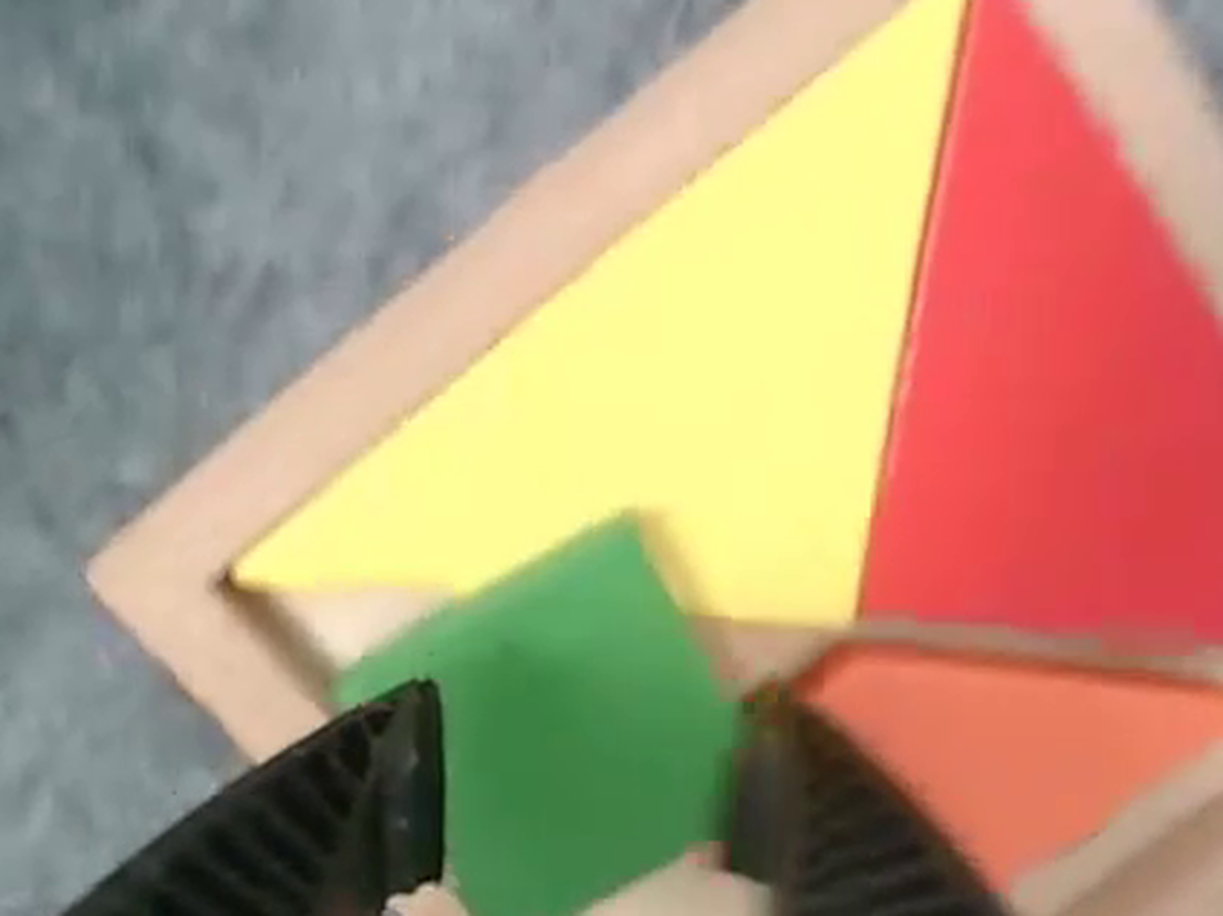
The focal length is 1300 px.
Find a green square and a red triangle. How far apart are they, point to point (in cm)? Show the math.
Green square: at (559, 723), depth ≈ 13.8 cm
Red triangle: at (1094, 403), depth ≈ 13.8 cm
Difference across the image ≈ 6.6 cm
Depth difference = 13.8 − 13.8 = 0.0 cm
Straight-line distance = √(difference across the image² + depth difference²) = √(6.6² + 0.0²) = 6.6 cm
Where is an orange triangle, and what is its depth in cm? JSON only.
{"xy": [1022, 735], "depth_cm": 14.7}
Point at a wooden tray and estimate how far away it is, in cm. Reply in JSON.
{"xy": [530, 270], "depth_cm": 13.2}
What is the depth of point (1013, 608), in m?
0.144
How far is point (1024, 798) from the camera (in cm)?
15.0
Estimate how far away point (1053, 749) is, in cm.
14.8
